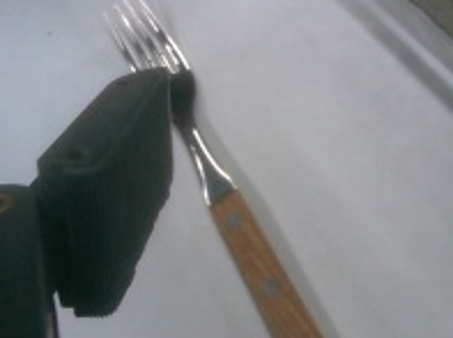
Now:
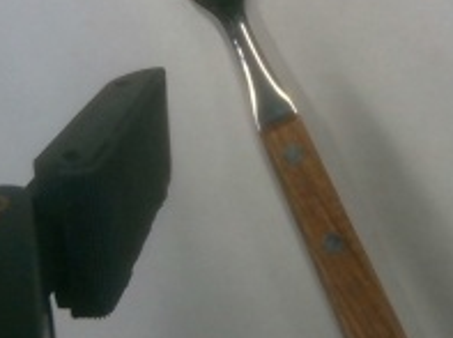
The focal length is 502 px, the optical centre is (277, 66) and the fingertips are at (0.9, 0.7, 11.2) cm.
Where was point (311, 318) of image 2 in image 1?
out of view
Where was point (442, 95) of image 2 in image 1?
[349, 161]
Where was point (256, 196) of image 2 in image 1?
[209, 259]
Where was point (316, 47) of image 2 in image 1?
[250, 137]
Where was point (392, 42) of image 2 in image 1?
[307, 126]
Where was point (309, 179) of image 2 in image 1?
[248, 238]
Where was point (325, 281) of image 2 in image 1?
[266, 319]
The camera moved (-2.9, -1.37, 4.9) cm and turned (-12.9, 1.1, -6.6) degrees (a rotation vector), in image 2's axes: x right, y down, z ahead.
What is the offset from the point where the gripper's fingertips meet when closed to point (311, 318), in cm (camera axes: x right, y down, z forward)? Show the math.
Same point in image 1: out of view, so can't triangulate
Estimated depth ≈ 14.5 cm
Right of the camera = (x − centre x) × depth / focal length = (311 − 277) × 14.5 / 502 = 1.0 cm
Down from the camera = (y − centre y) × depth / focal length = (318 − 66) × 14.5 / 502 = 7.3 cm
Offset = (right, down, depth) − fingertips = (1.0, 7.3, 14.5) − (0.9, 0.7, 11.2) = (0.1, 6.6, 3.3) cm
Would closing now pinch that exact spot? no
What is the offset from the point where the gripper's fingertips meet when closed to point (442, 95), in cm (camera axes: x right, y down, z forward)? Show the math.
Same point in image 1: (349, 161)
Lens distortion: small
With the camera's turn undone = (349, 161) rotated by (12.9, -1.1, 6.6) degrees = (333, 54)
Disparity in x = 333 − 442 = -109 px
Pixels from centre = 333 − 277 = 56 px
Depth = (focal length × move right − pixels from centre × move ahead) / disparity = (502 × (-2.9) − 56 × 4.9) / (-109) = (-1455.8 − 274.4) / (-109) = -1730.2 / (-109) = 15.9 cm
Right of the camera = (x − centre x) × depth / focal length = (442 − 277) × 15.9 / 502 = 5.2 cm
Down from the camera = (y − centre y) × depth / focal length = (95 − 66) × 15.9 / 502 = 0.9 cm
Offset = (right, down, depth) − fingertips = (5.2, 0.9, 15.9) − (0.9, 0.7, 11.2) = (4.3, 0.2, 4.7) cm
Would closing now pinch that exact spot? no
